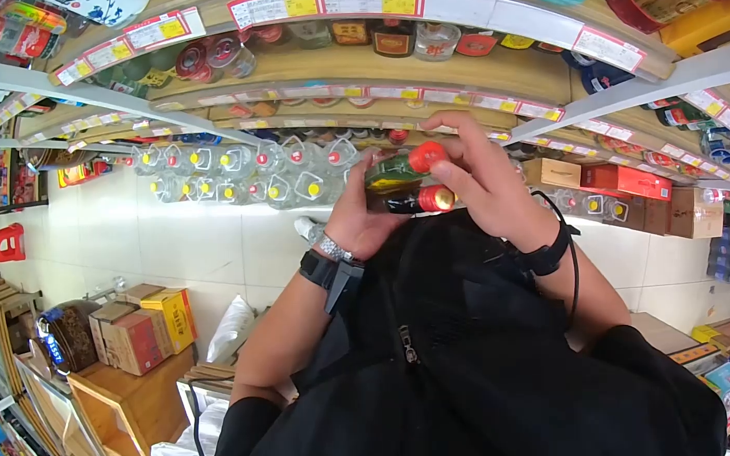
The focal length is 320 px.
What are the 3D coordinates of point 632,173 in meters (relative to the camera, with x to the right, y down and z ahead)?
(0.949, -0.211, 0.832)

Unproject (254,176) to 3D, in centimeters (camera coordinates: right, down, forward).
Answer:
(-48.0, -22.5, 131.8)

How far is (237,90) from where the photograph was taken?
53.4 cm

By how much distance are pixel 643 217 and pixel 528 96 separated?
42.69 inches

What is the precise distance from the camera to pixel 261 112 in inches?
30.44

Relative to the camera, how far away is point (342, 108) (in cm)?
78.8

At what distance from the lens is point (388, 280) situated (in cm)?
36.1

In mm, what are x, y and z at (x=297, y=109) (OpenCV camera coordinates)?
(-186, -319, 806)

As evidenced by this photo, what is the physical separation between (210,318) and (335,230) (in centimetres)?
152.8

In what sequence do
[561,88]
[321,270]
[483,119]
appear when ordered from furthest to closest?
[483,119] → [561,88] → [321,270]

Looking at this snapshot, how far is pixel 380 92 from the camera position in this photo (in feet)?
1.738

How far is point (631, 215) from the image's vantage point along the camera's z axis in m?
1.095

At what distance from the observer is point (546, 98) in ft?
1.590

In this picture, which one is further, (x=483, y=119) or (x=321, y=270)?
(x=483, y=119)

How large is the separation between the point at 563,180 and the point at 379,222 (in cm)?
97.9

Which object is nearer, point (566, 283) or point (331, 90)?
point (566, 283)

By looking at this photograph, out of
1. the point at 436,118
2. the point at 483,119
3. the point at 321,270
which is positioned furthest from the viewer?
the point at 483,119

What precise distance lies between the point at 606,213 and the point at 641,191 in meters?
0.428

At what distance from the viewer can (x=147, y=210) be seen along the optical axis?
1575 millimetres

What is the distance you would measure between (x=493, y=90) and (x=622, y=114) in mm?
303

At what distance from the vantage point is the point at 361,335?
1.024ft

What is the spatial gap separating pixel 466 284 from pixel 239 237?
4.654 feet

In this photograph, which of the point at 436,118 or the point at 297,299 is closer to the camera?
the point at 436,118
